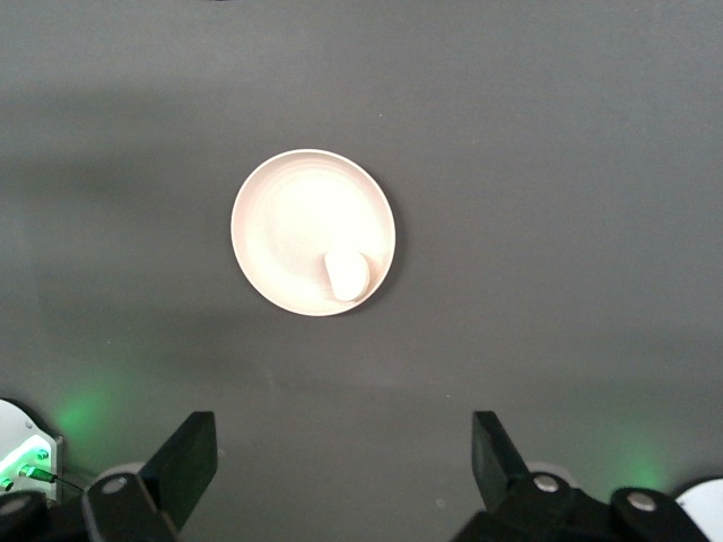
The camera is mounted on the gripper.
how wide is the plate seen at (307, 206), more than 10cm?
yes
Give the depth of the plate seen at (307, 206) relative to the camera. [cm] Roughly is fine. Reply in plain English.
The depth is 52cm.
